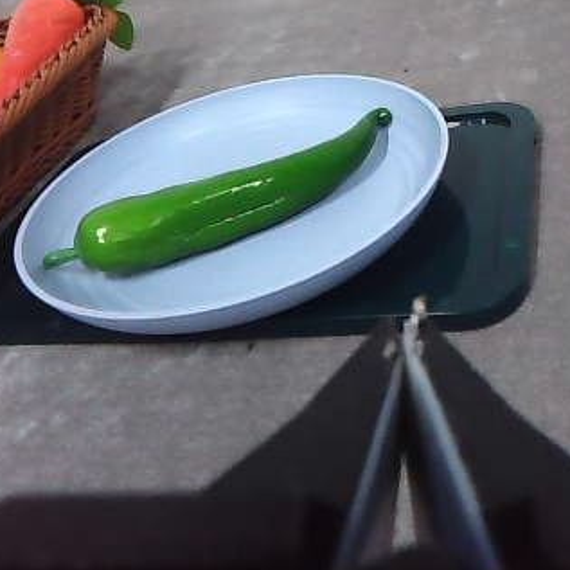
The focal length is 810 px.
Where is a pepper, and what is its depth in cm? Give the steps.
Pixel: (220, 204)
Opposite edges: (46, 266), (367, 154)
Size in the image = sqrt((367 - 46)**2 + (266 - 154)**2) = 340 px
Physical size ~ 15.0 cm
Distance = focal length * physical size / size in the image = 810 * 15.0 / 340 = 35.7 cm
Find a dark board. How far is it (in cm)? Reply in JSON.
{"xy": [489, 222], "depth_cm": 35.0}
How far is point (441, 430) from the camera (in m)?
0.09
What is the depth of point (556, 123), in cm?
41.2
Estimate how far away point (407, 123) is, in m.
0.40
